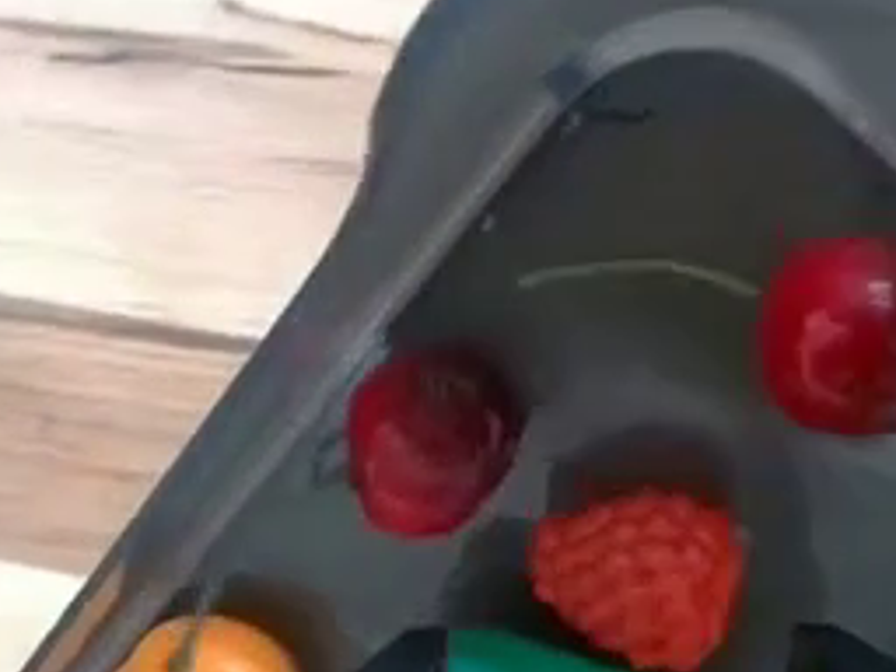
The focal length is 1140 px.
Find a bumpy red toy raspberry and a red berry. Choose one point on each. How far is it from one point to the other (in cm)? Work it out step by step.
Bumpy red toy raspberry: pixel (638, 561), depth ≈ 13.8 cm
Red berry: pixel (848, 334), depth ≈ 12.6 cm
Difference in the image plane ≈ 3.4 cm
Depth difference = 13.8 - 12.6 = 1.2 cm
Straight-line distance = √(difference in the image plane² + depth difference²) = √(3.4² + 1.2²) = 3.6 cm
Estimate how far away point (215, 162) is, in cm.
14.8
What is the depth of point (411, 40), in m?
0.14
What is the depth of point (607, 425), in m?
0.16
